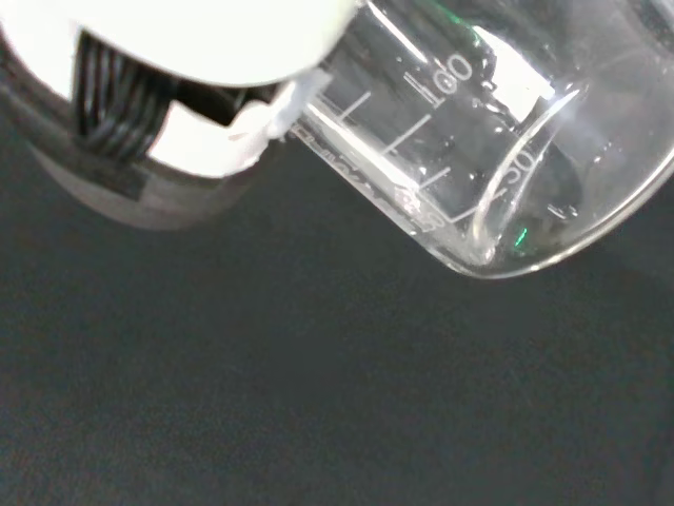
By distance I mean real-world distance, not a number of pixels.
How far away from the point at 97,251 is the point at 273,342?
0.237 ft

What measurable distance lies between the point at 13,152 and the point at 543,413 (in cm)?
23.0

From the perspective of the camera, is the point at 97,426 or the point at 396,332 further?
the point at 396,332

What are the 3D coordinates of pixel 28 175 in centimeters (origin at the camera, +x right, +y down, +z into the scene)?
(-11.2, -2.8, 23.3)

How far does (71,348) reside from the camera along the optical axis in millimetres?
227

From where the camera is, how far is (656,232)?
0.301m

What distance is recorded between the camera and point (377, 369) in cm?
25.5

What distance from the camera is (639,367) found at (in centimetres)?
28.7

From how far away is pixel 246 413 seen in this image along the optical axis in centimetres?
23.9

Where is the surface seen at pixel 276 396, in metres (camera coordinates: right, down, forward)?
(-0.024, 0.054, 0.243)

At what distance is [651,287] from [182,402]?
211 millimetres

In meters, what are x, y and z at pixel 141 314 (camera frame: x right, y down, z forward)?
(-0.072, 0.022, 0.235)

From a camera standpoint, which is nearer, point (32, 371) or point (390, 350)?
point (32, 371)

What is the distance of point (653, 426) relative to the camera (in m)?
0.283

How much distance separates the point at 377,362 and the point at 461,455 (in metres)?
0.050

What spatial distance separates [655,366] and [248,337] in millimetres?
182

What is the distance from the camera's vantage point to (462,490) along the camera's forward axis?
255 mm

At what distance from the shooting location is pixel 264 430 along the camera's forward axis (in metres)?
0.239

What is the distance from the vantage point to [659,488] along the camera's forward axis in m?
0.279

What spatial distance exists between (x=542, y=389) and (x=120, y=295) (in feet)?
0.572
